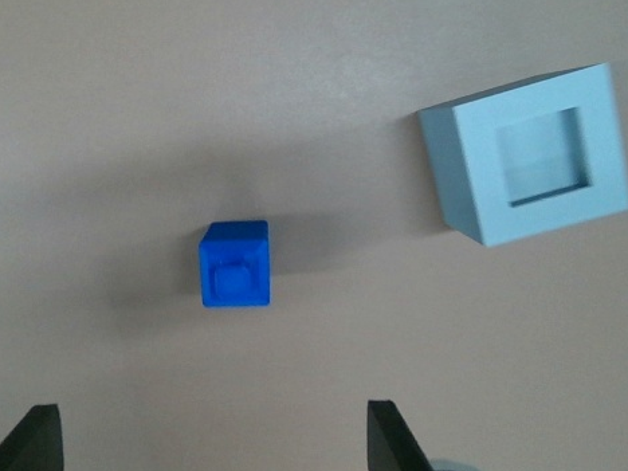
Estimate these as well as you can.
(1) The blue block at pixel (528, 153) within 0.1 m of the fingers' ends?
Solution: No.
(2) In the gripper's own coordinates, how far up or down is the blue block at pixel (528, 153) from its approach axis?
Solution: 0.073 m up.
